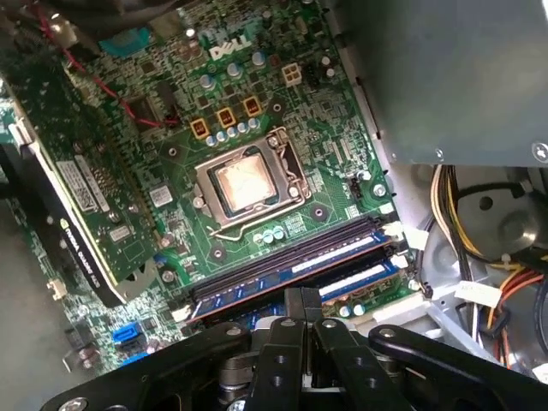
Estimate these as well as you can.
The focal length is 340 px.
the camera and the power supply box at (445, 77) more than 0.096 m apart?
yes
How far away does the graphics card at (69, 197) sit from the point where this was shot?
Seen from the camera, the graphics card at (69, 197) lies at a depth of 0.156 m.
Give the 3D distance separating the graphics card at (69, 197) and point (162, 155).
The distance separating the graphics card at (69, 197) and point (162, 155) is roughly 0.078 m.
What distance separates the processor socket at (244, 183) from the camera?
The z-distance from the camera to the processor socket at (244, 183) is 0.223 m.
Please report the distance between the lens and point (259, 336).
From the viewpoint of this photo, point (259, 336) is 0.122 m away.
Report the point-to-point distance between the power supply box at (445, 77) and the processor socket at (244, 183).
The power supply box at (445, 77) and the processor socket at (244, 183) are 0.131 m apart.
